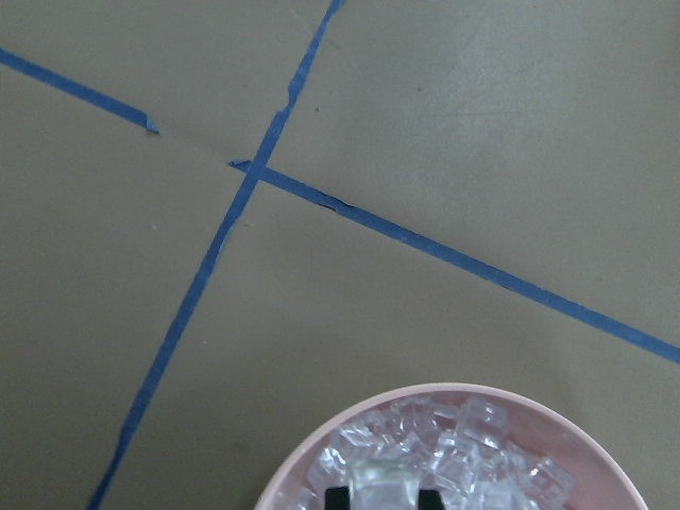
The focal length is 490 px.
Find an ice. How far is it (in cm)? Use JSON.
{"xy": [380, 483], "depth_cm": 16.4}
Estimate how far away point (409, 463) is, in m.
0.263
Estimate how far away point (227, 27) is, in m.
0.361
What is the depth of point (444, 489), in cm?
25.7
